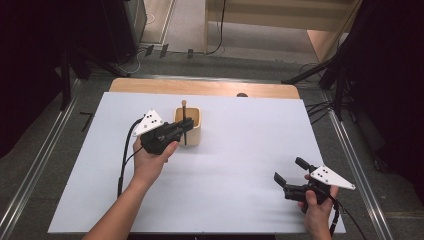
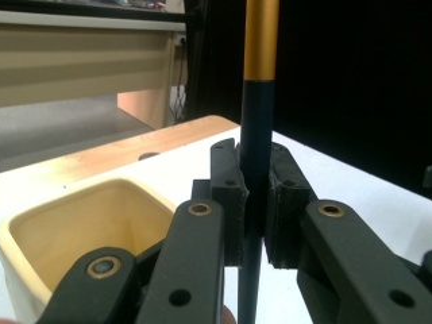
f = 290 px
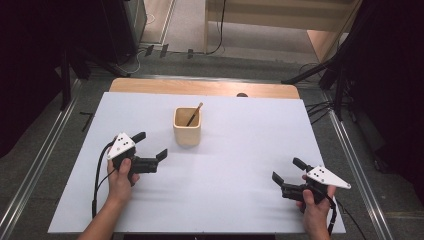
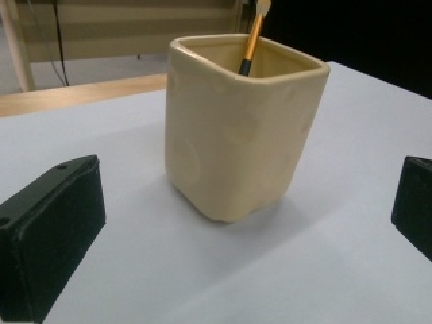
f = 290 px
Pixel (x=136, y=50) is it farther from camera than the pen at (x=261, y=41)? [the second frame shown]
Yes.
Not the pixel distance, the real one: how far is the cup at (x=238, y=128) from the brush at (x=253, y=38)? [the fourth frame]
Around 9 cm.
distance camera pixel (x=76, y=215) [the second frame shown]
Around 18 cm.
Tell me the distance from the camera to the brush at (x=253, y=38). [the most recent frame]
Around 22 cm.
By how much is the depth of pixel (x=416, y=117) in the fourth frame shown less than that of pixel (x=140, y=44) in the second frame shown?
125 cm.
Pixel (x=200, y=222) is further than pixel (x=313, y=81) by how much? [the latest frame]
Around 4 cm.
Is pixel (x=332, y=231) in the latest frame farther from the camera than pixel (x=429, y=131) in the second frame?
No.
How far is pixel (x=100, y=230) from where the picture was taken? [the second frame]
Around 20 cm.
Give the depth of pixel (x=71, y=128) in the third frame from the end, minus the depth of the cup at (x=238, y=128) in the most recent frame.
178 cm.
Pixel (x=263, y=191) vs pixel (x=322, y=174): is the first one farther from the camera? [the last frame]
No.
